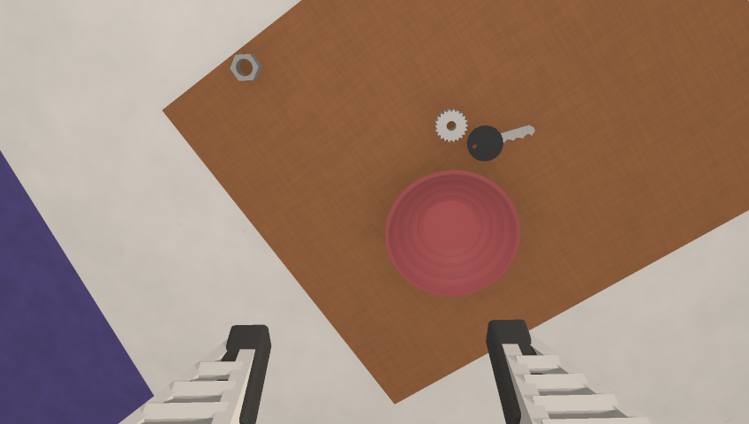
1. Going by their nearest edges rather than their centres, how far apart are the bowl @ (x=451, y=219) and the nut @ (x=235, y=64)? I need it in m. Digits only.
0.142
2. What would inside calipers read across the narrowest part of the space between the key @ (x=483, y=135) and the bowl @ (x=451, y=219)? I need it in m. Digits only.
0.018
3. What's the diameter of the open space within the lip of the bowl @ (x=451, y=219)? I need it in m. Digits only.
0.099
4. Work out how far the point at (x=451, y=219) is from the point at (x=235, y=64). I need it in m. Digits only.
0.208
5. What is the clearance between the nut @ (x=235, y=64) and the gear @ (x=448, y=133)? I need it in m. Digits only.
0.141
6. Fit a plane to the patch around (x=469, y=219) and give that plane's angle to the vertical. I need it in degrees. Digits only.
90
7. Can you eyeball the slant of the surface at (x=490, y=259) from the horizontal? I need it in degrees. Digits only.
40
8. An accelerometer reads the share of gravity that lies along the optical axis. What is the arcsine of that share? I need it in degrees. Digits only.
72
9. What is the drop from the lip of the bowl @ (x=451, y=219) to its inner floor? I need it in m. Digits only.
0.024
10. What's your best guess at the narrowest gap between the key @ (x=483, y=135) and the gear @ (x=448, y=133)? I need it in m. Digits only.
0.005
